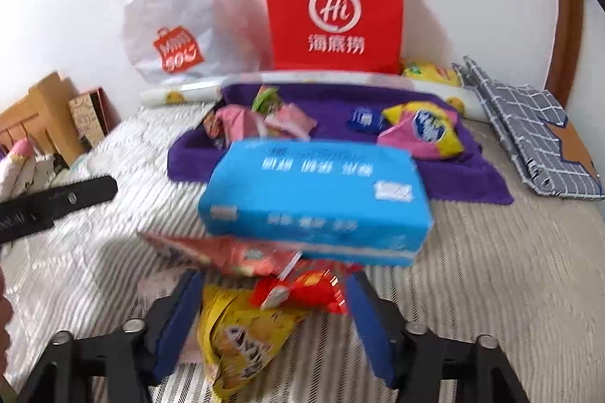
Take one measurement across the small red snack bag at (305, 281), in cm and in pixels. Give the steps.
Physical size: about 3.0 cm
Edges: (304, 306), (307, 259)
Size in pixels = sqrt((307 - 304)^2 + (306 - 259)^2) = 47 px
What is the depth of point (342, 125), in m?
0.332
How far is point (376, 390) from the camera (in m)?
0.125
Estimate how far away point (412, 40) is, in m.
0.415
